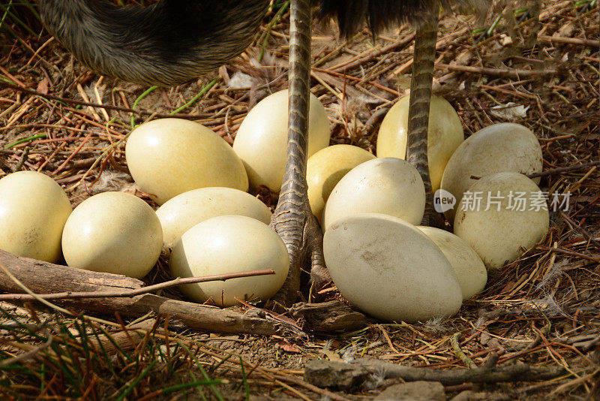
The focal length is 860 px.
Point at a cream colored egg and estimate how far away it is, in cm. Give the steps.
Location: (391, 269)
Edge pixels: (325, 233), (460, 306)
Span in the image = sqrt((460 - 325)^2 + (306 - 233)^2) = 153 px
True span: about 13.2 cm
Depth = focal length * true span / span in the image = 860 * 13.2 / 153 = 74.2 cm
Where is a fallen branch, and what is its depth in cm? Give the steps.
Location: (428, 375)
Edge pixels: (304, 372), (568, 372)
Span in the image = 568 - 304 = 264 px
True span: about 19.3 cm
Depth = focal length * true span / span in the image = 860 * 19.3 / 264 = 62.9 cm
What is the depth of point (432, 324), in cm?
74.1
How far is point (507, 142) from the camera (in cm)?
90.0
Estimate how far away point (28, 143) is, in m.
1.046
